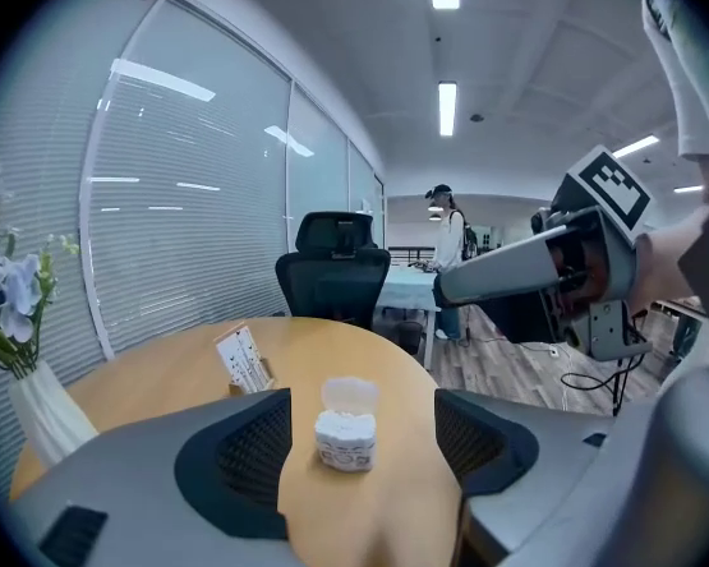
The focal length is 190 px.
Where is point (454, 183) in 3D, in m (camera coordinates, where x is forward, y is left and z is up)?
(3.215, -1.879, 1.956)

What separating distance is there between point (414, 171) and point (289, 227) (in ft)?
10.817

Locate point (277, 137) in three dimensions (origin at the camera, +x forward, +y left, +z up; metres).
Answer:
(1.097, 0.524, 0.990)

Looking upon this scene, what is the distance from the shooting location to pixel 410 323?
182.1 centimetres

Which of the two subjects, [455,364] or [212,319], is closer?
[212,319]

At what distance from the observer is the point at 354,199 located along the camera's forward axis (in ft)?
7.810

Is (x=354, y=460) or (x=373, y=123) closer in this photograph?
(x=354, y=460)

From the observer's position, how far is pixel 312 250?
2.453ft

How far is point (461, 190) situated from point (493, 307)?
4.040 metres

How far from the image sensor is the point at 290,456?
0.667 ft

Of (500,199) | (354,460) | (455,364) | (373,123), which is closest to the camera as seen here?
(354,460)

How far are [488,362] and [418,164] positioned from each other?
368.0cm

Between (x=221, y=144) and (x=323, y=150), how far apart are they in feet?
3.645

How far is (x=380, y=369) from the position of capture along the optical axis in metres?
0.408

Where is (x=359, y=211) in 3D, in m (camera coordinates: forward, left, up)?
(2.570, -0.064, 0.995)

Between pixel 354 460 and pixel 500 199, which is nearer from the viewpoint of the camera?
pixel 354 460

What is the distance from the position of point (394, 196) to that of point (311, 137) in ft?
8.862

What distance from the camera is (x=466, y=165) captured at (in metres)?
2.999

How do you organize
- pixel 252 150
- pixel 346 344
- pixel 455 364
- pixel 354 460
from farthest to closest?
pixel 455 364, pixel 252 150, pixel 346 344, pixel 354 460

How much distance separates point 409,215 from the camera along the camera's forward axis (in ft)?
13.116

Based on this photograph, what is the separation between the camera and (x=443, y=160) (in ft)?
10.371

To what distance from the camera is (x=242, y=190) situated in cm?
92.8

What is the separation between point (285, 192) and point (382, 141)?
3055 mm
